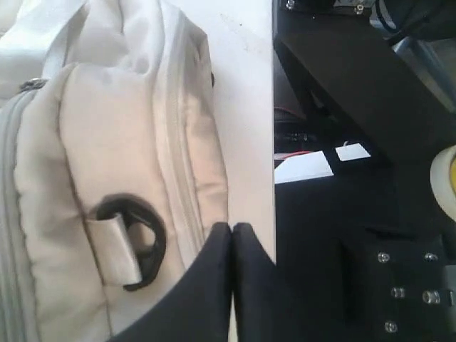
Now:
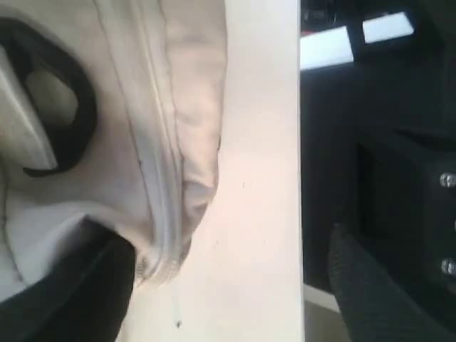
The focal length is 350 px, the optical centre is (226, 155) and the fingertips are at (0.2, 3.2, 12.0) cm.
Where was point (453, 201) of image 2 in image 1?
[391, 273]
